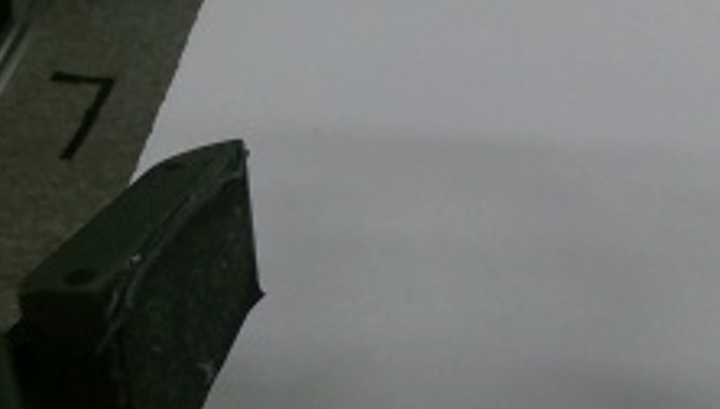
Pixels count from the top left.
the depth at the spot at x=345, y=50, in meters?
Maybe 0.187 m.
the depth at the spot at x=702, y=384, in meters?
Maybe 0.127 m.
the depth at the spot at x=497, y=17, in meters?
Maybe 0.190 m.
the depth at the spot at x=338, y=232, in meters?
Maybe 0.154 m.
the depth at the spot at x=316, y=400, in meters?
Maybe 0.133 m.
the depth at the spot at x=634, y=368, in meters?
Maybe 0.130 m.
